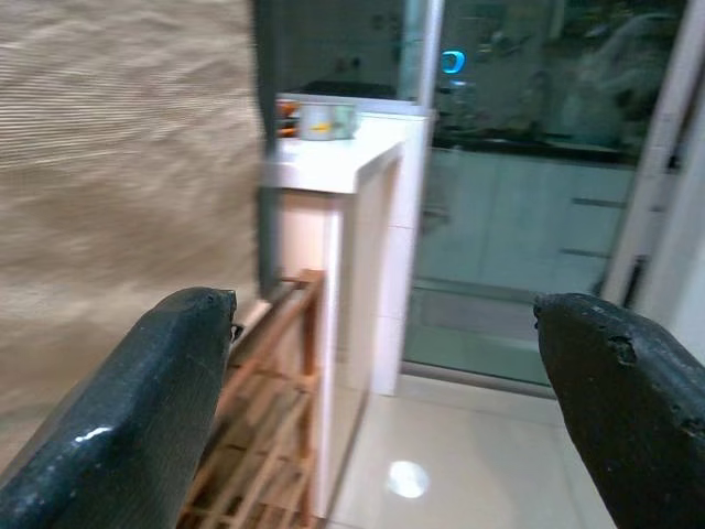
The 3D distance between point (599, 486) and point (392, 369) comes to one hundred twenty centimetres.
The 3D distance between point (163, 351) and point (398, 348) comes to one hundred nineteen centimetres.
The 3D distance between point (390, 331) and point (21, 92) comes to one hundred seven centimetres.
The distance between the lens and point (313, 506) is eighty-four centimetres.
